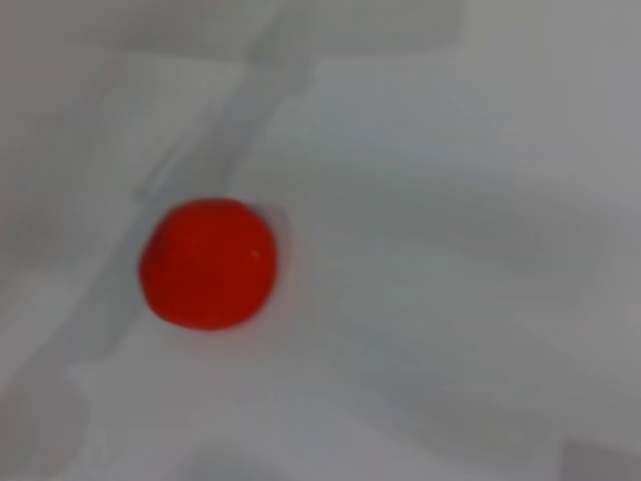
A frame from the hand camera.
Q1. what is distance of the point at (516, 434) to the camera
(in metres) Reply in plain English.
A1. From the viewpoint of this photo, the point at (516, 434) is 0.274 m away.

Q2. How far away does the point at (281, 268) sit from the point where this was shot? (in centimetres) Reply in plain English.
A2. The estimated depth of the point at (281, 268) from the camera is 37.2 cm.

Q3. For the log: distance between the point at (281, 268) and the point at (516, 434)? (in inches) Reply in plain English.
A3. In the real scene, the point at (281, 268) and the point at (516, 434) are separated by 6.5 in, point to point.

